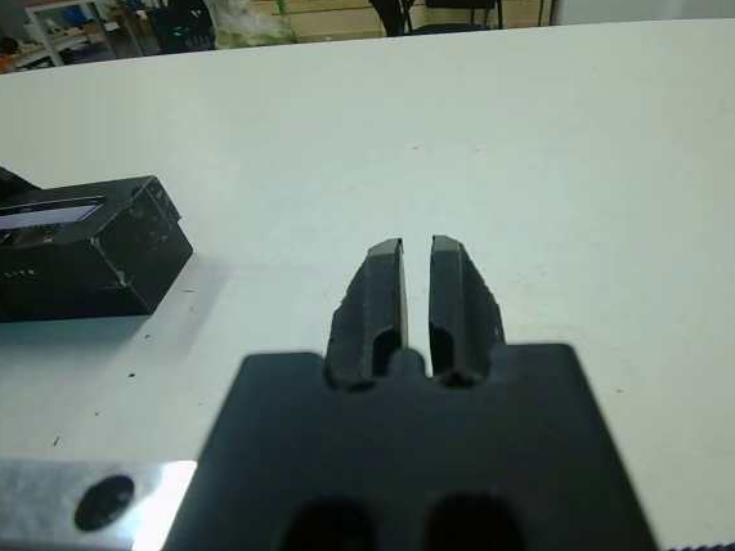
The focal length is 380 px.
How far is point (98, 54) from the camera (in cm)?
398.4
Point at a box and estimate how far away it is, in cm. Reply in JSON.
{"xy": [99, 249], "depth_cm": 15.7}
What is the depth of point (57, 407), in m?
0.15
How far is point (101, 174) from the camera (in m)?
0.31
